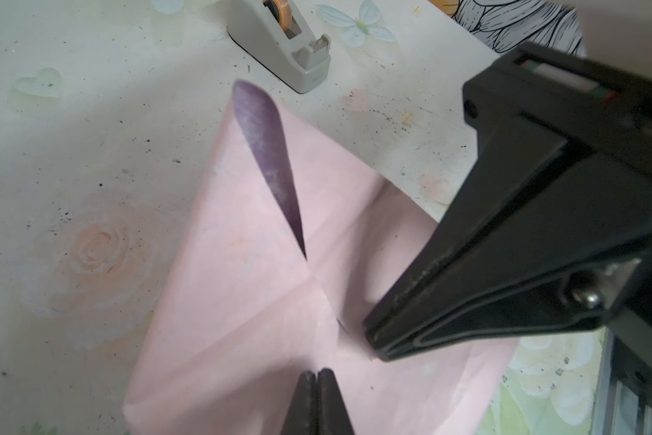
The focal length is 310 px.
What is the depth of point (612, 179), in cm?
7.2
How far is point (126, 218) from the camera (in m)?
0.235
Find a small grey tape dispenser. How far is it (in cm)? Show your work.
Pixel: (279, 32)
Opposite edges: (253, 57), (300, 11)
Apparent size = sqrt((300 - 253)^2 + (57 - 11)^2) = 66 px
Physical size: about 6.8 cm
Depth = focal length * physical size / apparent size = 310 * 6.8 / 66 = 31.9 cm
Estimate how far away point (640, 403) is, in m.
0.284
